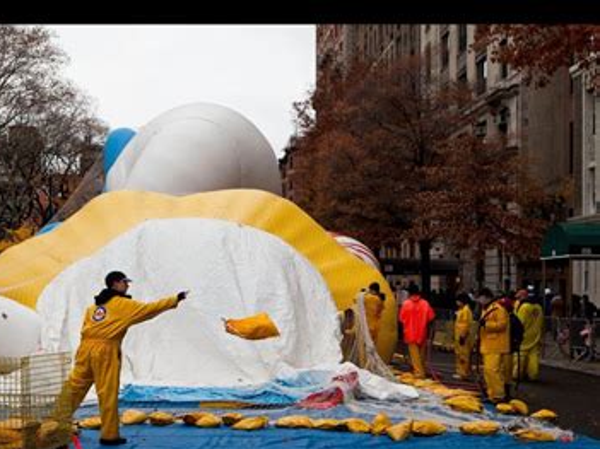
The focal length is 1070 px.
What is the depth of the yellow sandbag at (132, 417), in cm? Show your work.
Edges: (120, 417), (147, 416)
Actual size ≈ 29.5 cm
Size in pixels = sqrt((147 - 120)^2 + (417 - 416)^2) = 27 px
Depth = focal length * actual size / size in pixels = 1070 * 29.5 / 27 = 1169.1 cm
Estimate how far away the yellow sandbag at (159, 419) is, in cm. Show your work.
Edges: (147, 418), (175, 418)
Actual size ≈ 28.4 cm
Size in pixels = 175 - 147 = 28 px
Depth = focal length * actual size / size in pixels = 1070 * 28.4 / 28 = 1085.3 cm
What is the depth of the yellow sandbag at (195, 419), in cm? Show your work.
Edges: (181, 416), (205, 416)
Actual size ≈ 25.2 cm
Size in pixels = 205 - 181 = 24 px
Depth = focal length * actual size / size in pixels = 1070 * 25.2 / 24 = 1123.5 cm
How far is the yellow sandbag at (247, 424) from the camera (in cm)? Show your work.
Edges: (232, 425), (268, 421)
Actual size ≈ 36.9 cm
Size in pixels = sqrt((268 - 232)^2 + (425 - 421)^2) = 36 px
Depth = focal length * actual size / size in pixels = 1070 * 36.9 / 36 = 1096.8 cm
